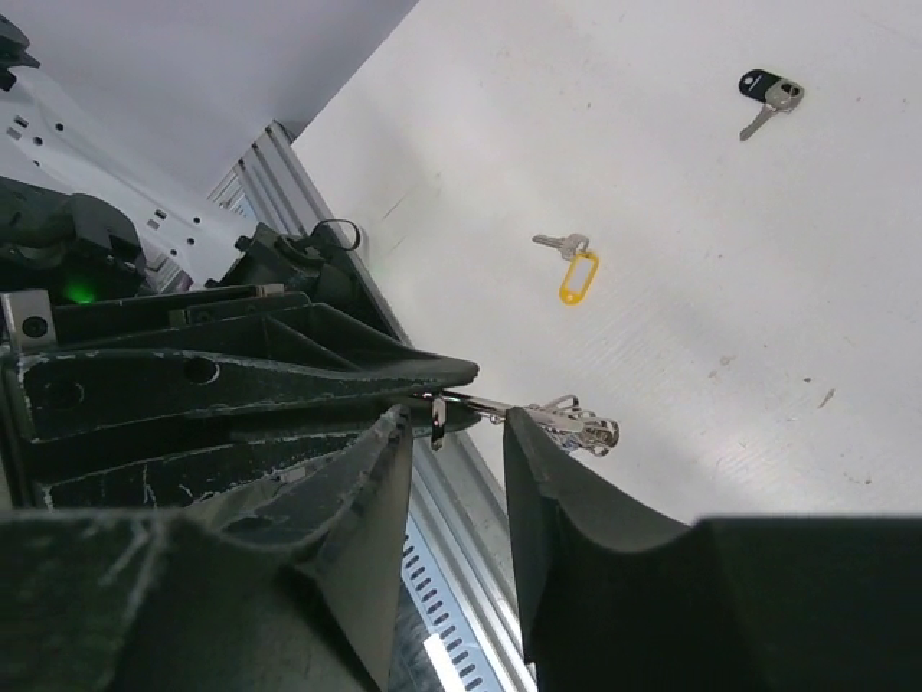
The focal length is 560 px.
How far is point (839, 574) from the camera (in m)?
0.032
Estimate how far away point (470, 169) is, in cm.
56.7
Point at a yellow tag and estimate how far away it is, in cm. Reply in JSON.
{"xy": [584, 265], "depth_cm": 48.1}
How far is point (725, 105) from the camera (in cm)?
45.2
